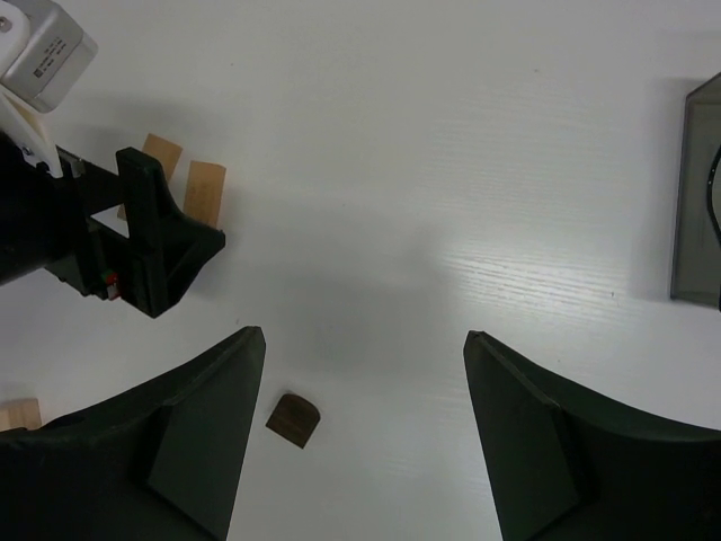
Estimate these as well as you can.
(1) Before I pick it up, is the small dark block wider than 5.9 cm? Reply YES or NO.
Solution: NO
